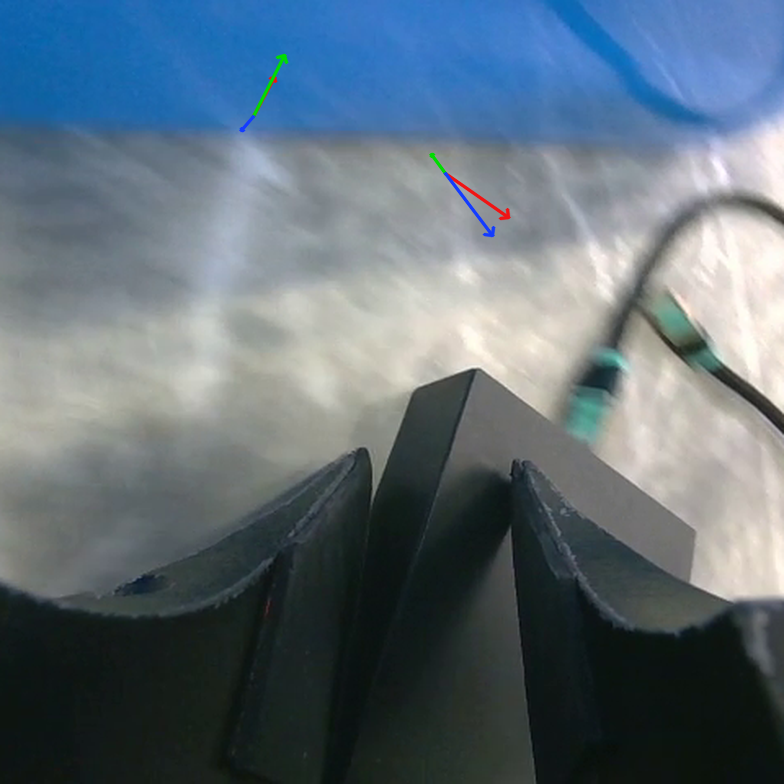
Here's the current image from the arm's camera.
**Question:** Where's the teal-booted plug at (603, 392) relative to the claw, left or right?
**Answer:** right

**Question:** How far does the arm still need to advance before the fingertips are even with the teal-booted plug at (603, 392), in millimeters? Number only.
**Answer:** 51

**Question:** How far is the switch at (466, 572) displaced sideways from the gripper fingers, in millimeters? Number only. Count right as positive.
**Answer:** 7

